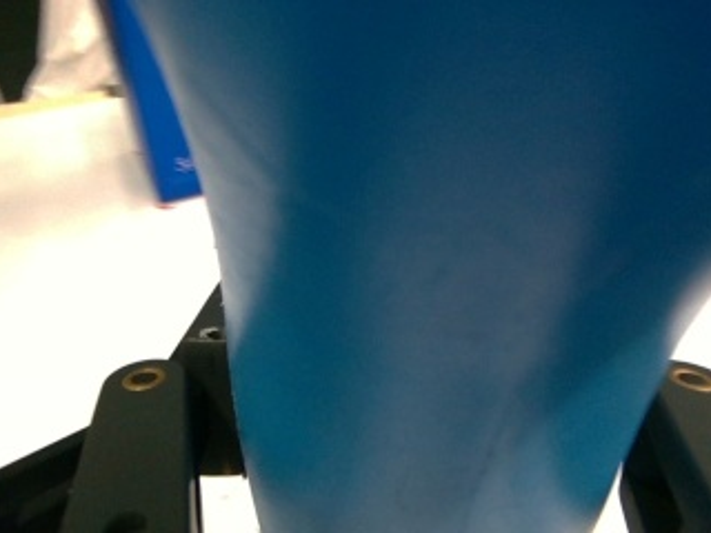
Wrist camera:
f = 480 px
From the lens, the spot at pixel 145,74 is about thirty-one centimetres away.
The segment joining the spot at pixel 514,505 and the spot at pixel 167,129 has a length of thirty-four centimetres.
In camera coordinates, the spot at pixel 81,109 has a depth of forty-nine centimetres.
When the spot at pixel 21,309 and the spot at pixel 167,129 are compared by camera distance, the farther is the spot at pixel 167,129.
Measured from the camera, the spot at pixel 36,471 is seven centimetres away.
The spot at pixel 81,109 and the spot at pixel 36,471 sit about fifty-two centimetres from each other.
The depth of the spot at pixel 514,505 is seven centimetres.
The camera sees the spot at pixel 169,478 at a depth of six centimetres.
